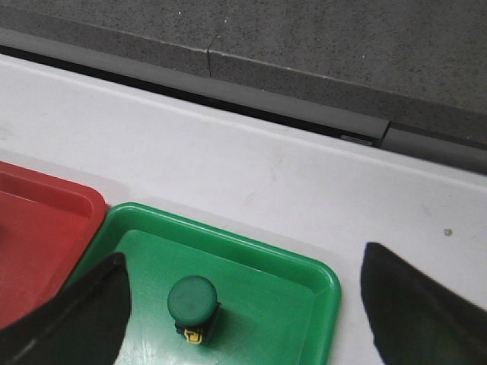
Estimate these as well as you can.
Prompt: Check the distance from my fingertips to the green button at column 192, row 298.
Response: Roughly 18.5 centimeters.

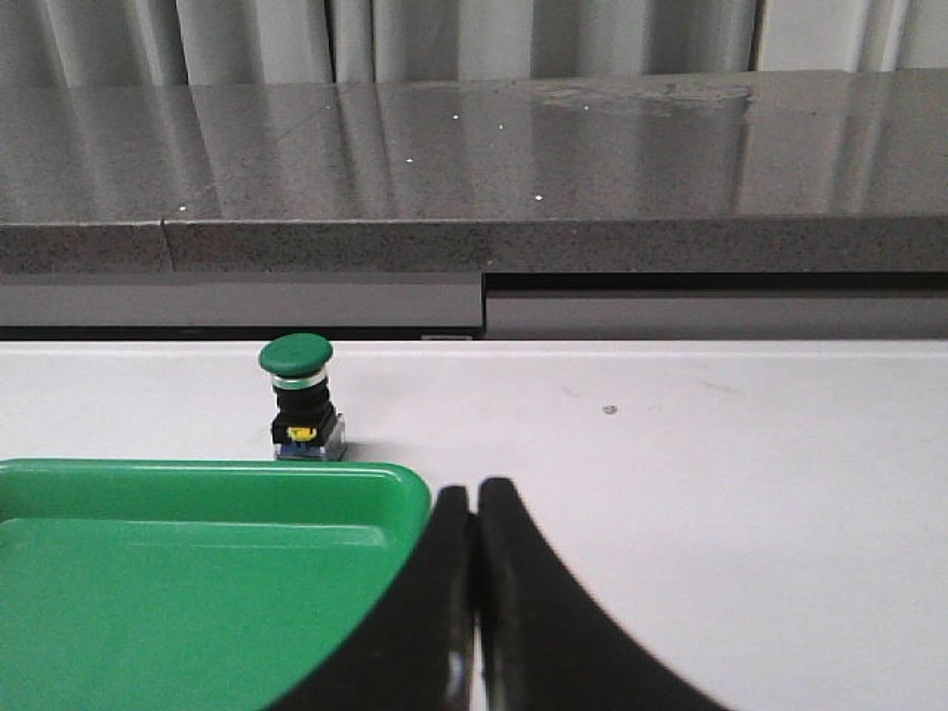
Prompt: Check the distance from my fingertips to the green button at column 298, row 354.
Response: Roughly 28.7 centimeters.

